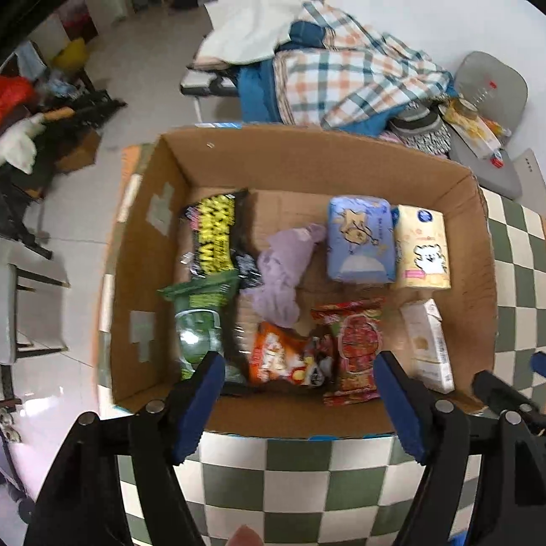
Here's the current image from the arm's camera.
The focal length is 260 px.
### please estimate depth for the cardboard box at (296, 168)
0.248m

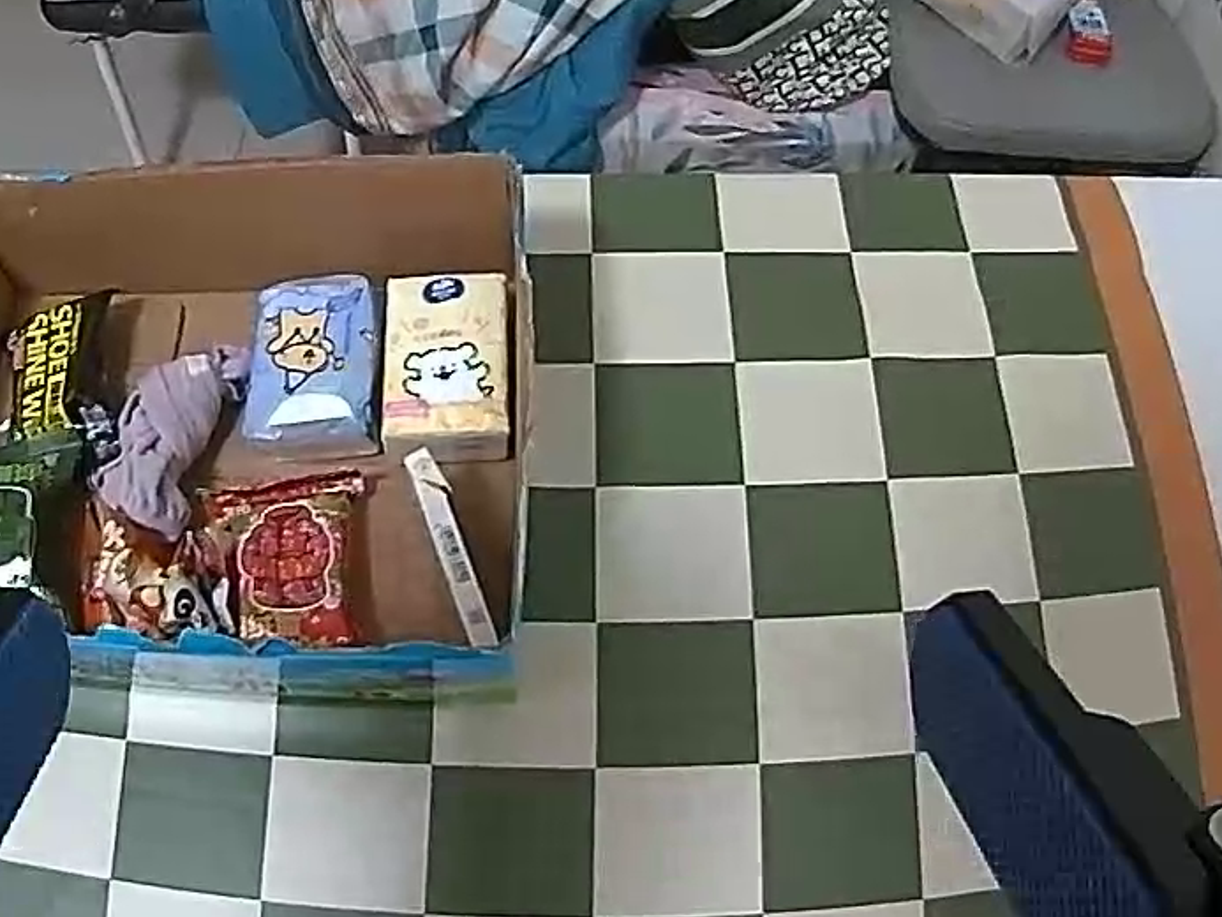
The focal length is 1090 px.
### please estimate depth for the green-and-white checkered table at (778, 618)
0.502m

